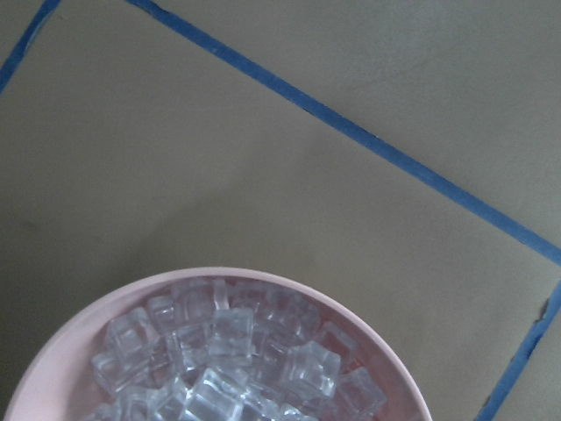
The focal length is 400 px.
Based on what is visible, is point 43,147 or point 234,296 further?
point 43,147

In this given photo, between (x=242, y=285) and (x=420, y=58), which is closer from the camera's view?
(x=242, y=285)

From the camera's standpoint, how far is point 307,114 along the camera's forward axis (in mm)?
286

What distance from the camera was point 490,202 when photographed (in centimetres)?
28.4

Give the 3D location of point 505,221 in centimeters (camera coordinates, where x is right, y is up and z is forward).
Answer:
(15.8, -0.9, 28.4)

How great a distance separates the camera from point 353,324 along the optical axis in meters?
0.195

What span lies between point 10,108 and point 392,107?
27.1 centimetres

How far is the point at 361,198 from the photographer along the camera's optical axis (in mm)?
284

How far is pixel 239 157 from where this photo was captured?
0.285 metres

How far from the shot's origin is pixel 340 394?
0.711 feet

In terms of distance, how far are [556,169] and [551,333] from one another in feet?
0.379

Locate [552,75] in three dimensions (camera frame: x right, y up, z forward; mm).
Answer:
(193, 94, 285)

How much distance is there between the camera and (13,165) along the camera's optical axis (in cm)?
28.6

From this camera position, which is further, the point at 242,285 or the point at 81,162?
the point at 81,162

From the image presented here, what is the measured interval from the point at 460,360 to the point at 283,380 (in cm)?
14.2

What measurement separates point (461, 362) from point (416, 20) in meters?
0.243

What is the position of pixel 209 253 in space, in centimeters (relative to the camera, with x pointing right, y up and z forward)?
(-5.0, -3.2, 28.4)

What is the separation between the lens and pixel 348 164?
11.22 inches

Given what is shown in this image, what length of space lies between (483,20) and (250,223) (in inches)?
8.63

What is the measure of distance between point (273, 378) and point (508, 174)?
21.1cm

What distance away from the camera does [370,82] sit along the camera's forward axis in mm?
286
